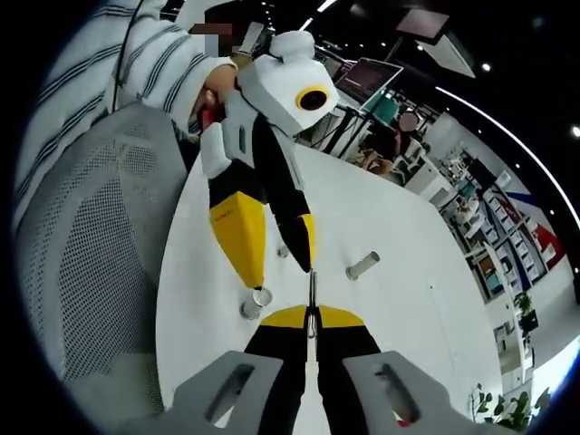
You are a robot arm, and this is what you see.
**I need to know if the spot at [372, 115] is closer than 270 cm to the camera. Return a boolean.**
true

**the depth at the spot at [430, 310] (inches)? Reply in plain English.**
Relative to the camera, the spot at [430, 310] sits at a depth of 14.1 in.

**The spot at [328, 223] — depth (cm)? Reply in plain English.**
The spot at [328, 223] has a depth from the camera of 38.5 cm.

